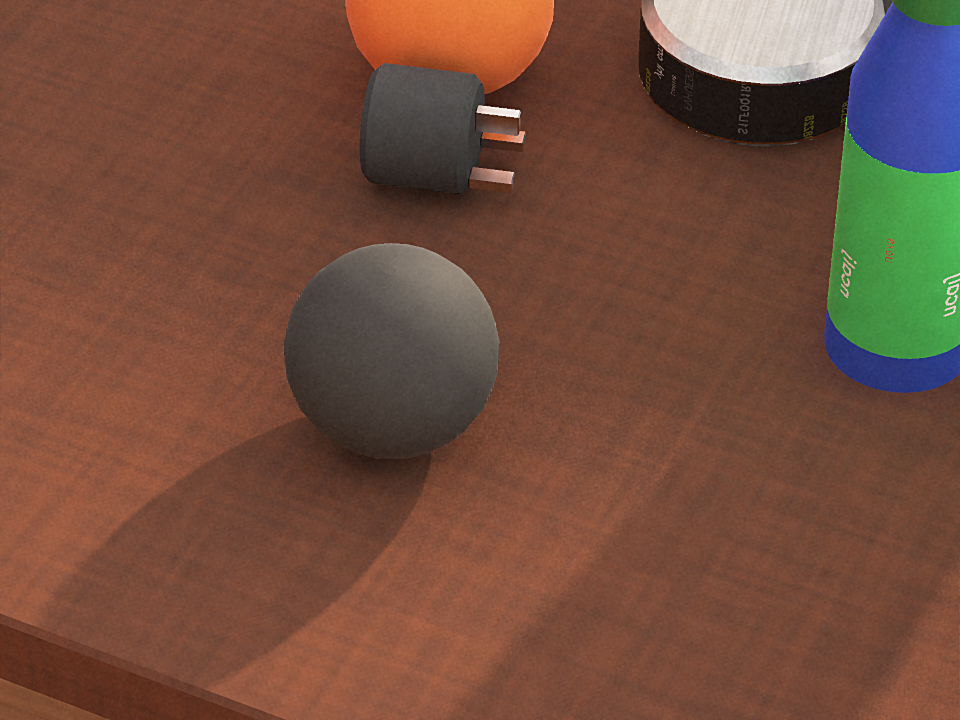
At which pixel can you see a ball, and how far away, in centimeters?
(391, 351), 99.3 centimeters

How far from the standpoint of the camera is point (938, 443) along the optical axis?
1.046 metres

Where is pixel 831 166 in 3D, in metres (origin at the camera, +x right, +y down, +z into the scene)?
(0.121, -0.067, 1.145)

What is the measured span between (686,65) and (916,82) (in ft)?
0.539

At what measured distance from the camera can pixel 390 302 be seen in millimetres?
997

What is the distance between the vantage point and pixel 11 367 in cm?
106.9

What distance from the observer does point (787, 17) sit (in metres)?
1.149

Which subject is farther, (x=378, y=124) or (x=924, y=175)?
(x=378, y=124)

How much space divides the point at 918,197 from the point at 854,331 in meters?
0.064

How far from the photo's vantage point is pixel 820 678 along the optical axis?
0.974 meters

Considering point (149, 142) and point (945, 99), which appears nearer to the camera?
point (945, 99)

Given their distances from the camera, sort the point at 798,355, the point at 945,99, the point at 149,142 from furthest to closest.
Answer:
the point at 149,142 > the point at 798,355 > the point at 945,99

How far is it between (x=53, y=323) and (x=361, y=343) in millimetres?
138

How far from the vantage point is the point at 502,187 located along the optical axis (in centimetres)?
111.9

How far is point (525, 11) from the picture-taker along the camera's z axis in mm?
1134

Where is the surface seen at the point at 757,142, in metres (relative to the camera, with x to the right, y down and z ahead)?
(0.096, -0.075, 1.146)

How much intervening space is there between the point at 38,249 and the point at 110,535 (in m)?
0.137

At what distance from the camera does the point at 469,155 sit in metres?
1.115
